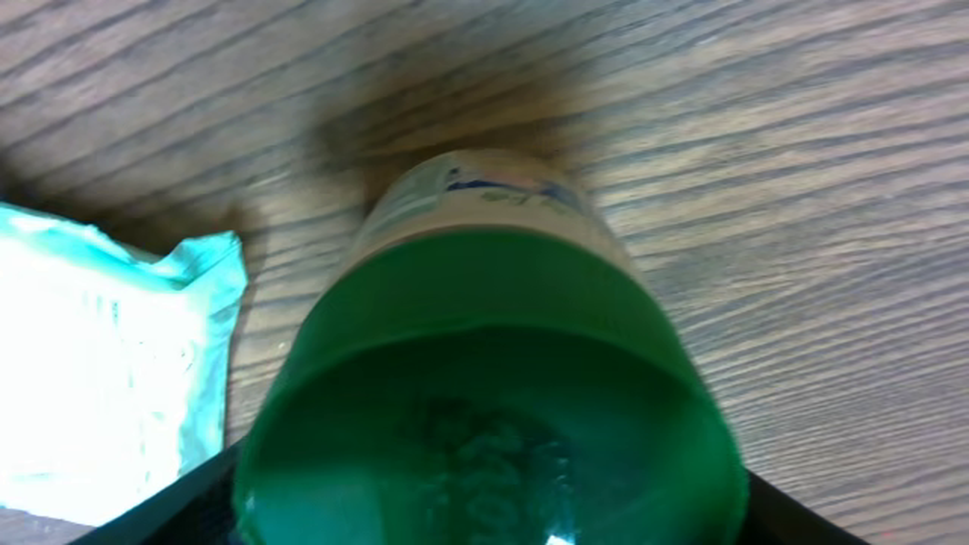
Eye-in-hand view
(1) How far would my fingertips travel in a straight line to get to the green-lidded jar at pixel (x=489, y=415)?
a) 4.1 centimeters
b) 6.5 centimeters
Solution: a)
